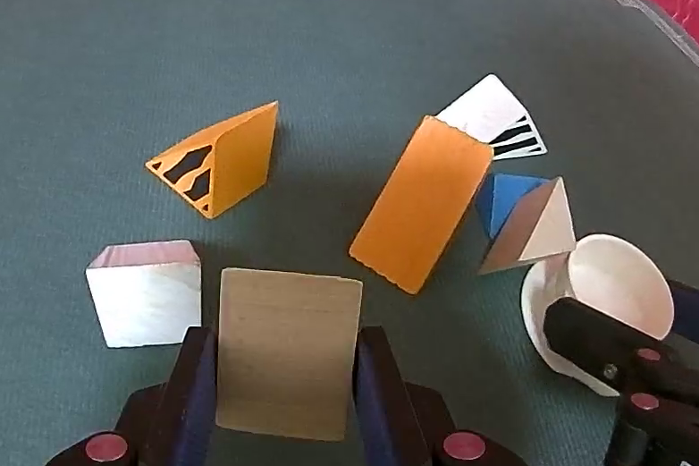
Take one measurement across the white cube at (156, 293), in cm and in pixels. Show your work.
Real size ≈ 3.0 cm
Endpoints: (92, 298), (200, 290)
Size in the image = √((200 - 92)² + (298 - 290)²) = 108 px
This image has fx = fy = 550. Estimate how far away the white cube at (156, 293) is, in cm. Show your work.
Distance from the camera = focal length × real size / size in the image = 550 × 3.0 / 108 = 15.3 cm
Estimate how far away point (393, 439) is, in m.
0.080
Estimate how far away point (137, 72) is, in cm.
26.6
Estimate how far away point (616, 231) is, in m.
0.225
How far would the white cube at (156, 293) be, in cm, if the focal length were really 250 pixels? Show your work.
Distance from the camera = focal length × real size / size in the image = 250 × 3.0 / 108 = 6.9 cm
